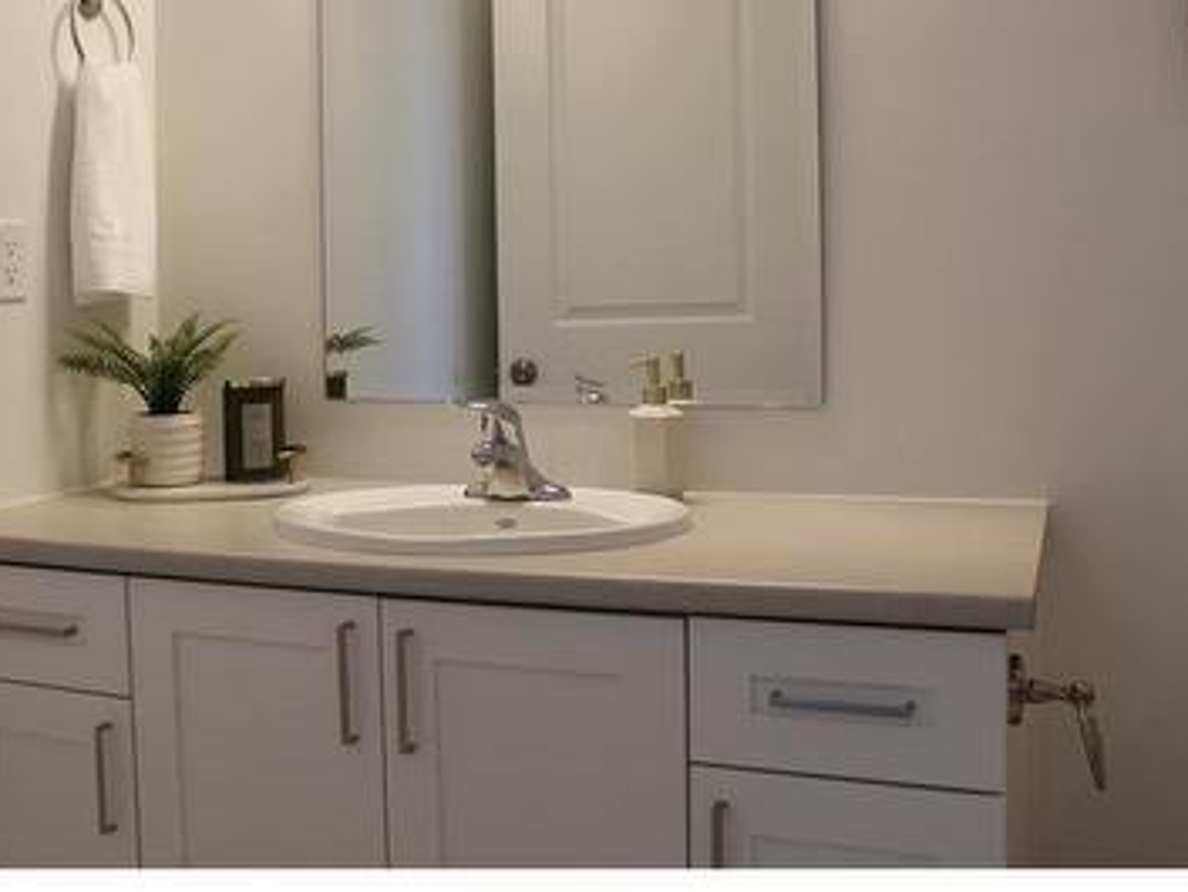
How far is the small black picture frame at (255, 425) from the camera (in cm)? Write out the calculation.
Edge pixels: (254, 379), (257, 483)
Real size ~ 15.1 cm
Apparent size = sqrt((257 - 254)**2 + (483 - 379)**2) = 104 px
Focal length ~ 1340 px
Depth = focal length * real size / apparent size = 1340 * 15.1 / 104 = 194.6 cm
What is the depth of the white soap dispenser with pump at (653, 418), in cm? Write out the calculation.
Edge pixels: (656, 354), (656, 494)
Real size ~ 18.4 cm
Apparent size = 494 - 354 = 140 px
Depth = focal length * real size / apparent size = 1340 * 18.4 / 140 = 176.1 cm
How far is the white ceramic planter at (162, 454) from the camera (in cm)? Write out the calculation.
Edge pixels: (166, 414), (166, 488)
Real size ~ 10.6 cm
Apparent size = 488 - 414 = 74 px
Depth = focal length * real size / apparent size = 1340 * 10.6 / 74 = 191.9 cm
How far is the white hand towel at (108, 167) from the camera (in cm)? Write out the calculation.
Edge pixels: (114, 60), (113, 298)
Real size ~ 34.1 cm
Apparent size = sqrt((114 - 113)**2 + (298 - 60)**2) = 238 px
Depth = focal length * real size / apparent size = 1340 * 34.1 / 238 = 192.0 cm
